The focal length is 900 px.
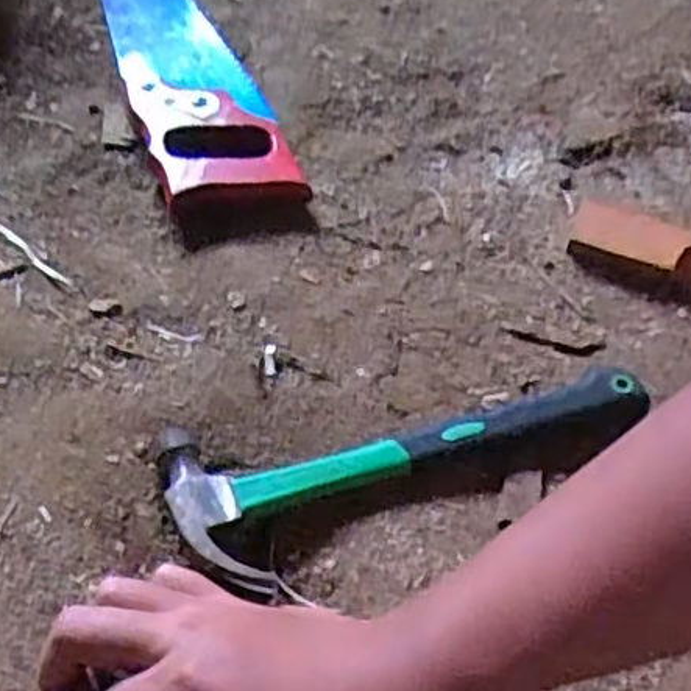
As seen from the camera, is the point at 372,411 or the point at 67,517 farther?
the point at 372,411

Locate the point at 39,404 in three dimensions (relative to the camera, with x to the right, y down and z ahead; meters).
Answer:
(-0.165, 0.032, 0.477)

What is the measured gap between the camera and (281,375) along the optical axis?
0.499 metres

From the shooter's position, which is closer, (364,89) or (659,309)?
(659,309)

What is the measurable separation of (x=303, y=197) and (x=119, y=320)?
0.140 metres

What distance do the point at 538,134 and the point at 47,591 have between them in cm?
45.8

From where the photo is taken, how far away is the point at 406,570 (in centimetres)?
44.6

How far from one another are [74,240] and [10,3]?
0.255 metres

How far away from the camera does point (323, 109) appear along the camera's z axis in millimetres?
641

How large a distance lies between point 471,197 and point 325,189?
99 millimetres

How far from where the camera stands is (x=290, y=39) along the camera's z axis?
26.81 inches

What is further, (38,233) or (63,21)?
(63,21)

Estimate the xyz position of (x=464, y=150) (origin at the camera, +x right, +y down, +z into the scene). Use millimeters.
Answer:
(83, -137, 645)

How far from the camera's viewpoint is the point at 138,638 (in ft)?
1.195

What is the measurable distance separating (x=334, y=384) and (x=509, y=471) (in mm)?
105

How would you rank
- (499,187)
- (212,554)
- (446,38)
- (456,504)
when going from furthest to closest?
(446,38), (499,187), (456,504), (212,554)

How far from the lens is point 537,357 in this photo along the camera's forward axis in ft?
1.761

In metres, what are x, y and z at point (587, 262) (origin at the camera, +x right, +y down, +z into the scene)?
(0.153, -0.052, 0.588)

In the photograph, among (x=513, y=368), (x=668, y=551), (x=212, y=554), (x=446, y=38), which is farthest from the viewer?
(x=446, y=38)

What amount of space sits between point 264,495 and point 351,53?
0.382 meters

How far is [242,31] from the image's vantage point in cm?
69.3

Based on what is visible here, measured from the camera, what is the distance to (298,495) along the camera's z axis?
44.9 centimetres

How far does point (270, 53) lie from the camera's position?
669mm
